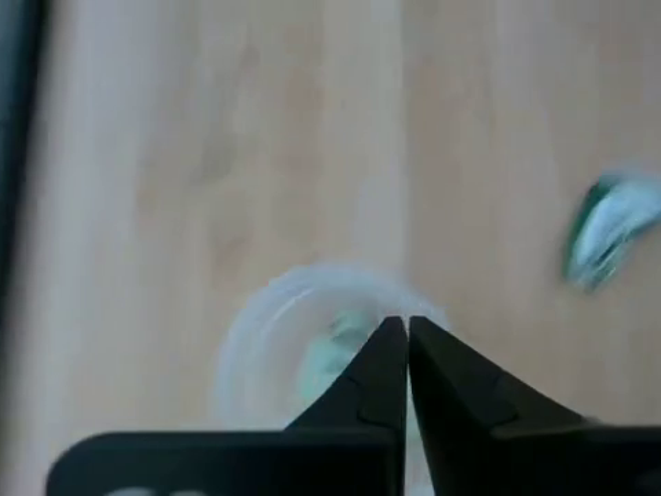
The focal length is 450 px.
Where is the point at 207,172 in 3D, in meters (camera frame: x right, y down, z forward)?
(-0.076, -0.047, 0.284)

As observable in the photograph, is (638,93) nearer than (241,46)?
Yes

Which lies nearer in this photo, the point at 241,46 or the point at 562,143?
the point at 562,143

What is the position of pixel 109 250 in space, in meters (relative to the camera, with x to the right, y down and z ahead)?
(-0.150, 0.001, 0.314)

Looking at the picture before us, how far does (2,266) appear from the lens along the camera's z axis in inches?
13.62

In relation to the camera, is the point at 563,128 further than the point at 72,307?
No

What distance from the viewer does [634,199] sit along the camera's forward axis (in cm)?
17.2

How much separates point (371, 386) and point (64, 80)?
40.4 cm

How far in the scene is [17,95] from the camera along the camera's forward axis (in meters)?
0.370

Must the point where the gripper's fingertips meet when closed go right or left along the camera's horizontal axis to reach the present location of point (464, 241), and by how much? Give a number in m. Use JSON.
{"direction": "right", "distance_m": 0.045}

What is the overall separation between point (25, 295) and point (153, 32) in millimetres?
218

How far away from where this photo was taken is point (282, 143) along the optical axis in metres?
0.261

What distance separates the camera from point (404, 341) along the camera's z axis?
0.090 m

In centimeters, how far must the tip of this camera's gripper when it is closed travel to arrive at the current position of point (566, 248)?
11.3

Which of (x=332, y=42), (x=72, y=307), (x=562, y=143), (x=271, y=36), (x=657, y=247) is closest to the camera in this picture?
(x=657, y=247)

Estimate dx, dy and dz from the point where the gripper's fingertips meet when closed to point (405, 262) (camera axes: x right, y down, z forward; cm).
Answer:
(1.9, -1.3, 10.6)

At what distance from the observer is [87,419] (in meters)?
0.298

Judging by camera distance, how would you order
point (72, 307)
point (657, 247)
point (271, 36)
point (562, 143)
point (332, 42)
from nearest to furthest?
point (657, 247)
point (562, 143)
point (332, 42)
point (271, 36)
point (72, 307)

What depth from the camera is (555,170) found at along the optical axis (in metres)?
0.189

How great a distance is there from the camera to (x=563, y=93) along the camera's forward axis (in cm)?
19.3

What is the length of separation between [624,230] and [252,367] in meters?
0.191

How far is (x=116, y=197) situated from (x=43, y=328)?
111mm

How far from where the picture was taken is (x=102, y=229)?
0.321m

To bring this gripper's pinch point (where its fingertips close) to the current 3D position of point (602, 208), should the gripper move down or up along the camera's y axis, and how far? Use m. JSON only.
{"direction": "up", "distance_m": 0.037}

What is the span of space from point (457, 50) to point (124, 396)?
0.918 ft

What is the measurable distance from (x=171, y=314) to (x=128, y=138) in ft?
0.439

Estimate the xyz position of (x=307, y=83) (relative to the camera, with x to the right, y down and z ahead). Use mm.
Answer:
(-13, -95, 259)
